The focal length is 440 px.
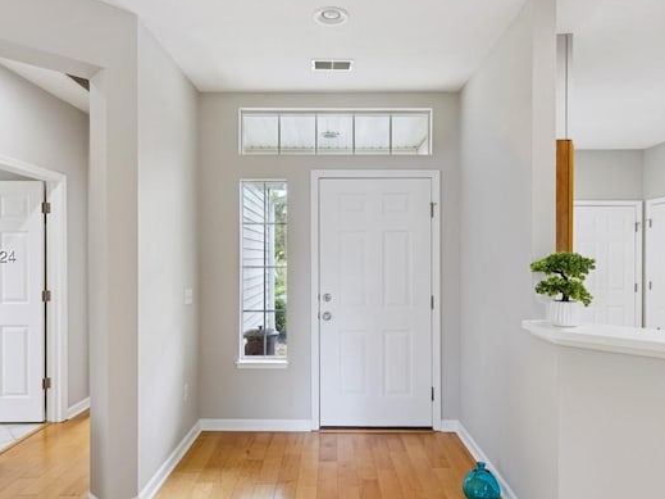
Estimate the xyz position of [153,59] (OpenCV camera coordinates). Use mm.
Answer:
(-1069, -1128, 2647)

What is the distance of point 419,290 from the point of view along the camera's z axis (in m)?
3.56

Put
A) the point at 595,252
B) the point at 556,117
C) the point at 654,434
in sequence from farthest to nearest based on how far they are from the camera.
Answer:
the point at 595,252
the point at 556,117
the point at 654,434

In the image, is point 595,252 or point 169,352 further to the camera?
point 595,252

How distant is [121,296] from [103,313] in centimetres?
12

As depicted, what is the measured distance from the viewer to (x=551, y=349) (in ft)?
6.57

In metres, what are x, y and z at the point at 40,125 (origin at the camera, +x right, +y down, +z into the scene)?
(-2.26, -0.96, 3.41)

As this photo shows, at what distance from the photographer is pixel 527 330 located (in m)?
2.20

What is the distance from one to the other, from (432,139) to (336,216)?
0.99m

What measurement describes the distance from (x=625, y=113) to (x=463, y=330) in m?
2.50

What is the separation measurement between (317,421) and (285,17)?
112 inches

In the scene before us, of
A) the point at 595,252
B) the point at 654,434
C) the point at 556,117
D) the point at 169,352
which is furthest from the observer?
the point at 595,252

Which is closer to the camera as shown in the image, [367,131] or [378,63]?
[378,63]

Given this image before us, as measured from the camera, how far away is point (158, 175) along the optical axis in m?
2.70

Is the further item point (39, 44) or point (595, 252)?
point (595, 252)

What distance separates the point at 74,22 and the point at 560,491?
3158 millimetres

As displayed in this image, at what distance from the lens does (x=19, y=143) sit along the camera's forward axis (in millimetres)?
3175

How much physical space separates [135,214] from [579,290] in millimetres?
2220

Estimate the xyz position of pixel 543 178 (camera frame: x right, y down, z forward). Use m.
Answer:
(1.03, -0.34, 2.19)

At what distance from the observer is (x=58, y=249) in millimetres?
3621

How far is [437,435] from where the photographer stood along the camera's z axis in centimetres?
343

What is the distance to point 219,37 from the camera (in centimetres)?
268

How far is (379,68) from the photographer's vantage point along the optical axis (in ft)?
10.2
